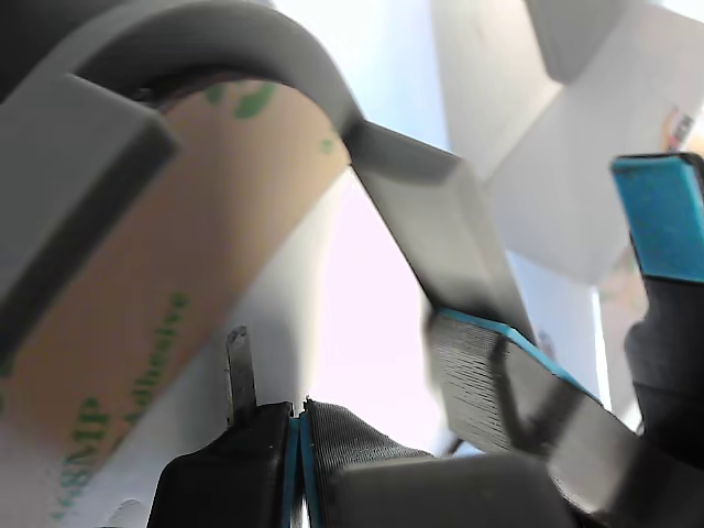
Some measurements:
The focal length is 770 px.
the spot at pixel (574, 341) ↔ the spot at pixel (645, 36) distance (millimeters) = 166
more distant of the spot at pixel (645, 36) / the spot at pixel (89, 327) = spot at pixel (645, 36)
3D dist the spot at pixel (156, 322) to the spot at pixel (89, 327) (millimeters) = 11
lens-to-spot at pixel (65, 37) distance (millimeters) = 89
